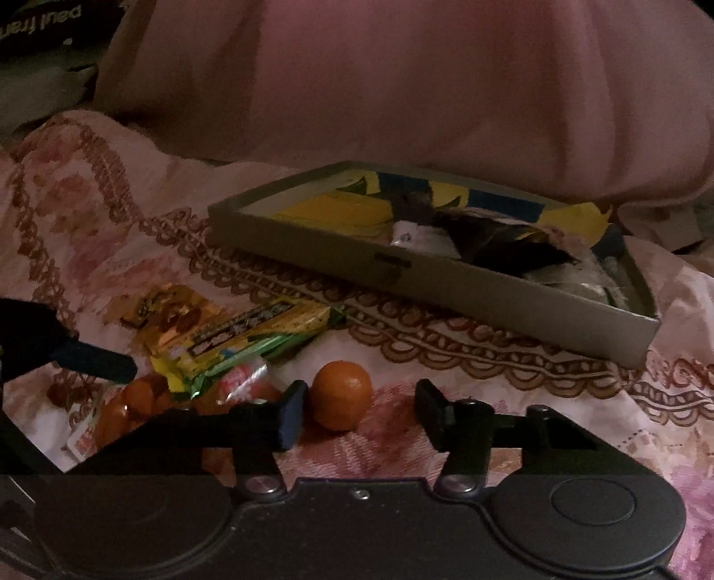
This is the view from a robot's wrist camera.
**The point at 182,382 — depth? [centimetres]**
About 14.2 centimetres from the camera.

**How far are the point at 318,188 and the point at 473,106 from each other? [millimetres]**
It comes to 262 millimetres.

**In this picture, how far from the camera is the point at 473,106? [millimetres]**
That's 406 millimetres.

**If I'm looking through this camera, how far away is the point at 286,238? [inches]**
It's roughly 9.1 inches from the lens.

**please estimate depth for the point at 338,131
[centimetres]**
54.5 centimetres from the camera.

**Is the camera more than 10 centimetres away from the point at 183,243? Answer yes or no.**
Yes

